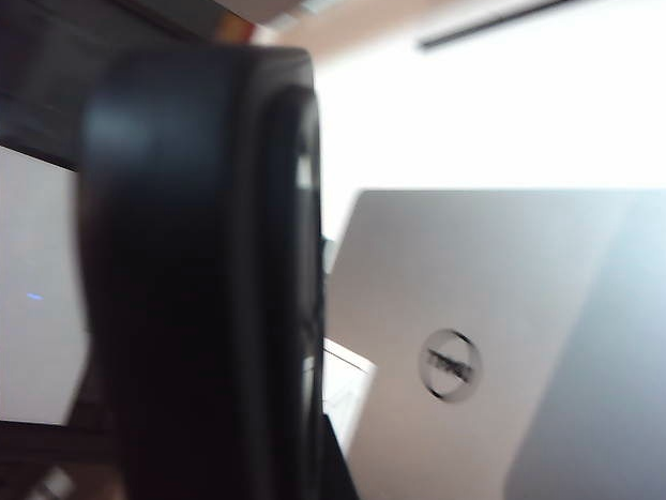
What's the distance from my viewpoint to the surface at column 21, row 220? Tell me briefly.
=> The surface at column 21, row 220 sits 2075 millimetres from the camera.
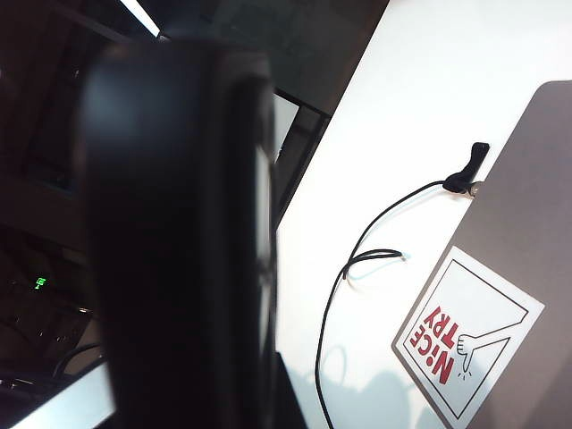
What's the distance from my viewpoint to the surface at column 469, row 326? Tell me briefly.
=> The surface at column 469, row 326 sits 262 millimetres from the camera.
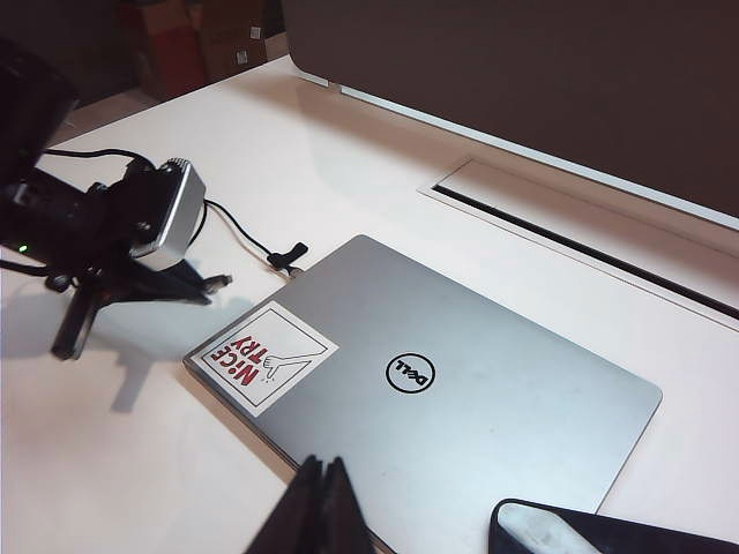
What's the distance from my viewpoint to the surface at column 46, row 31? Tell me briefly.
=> The surface at column 46, row 31 sits 2568 millimetres from the camera.
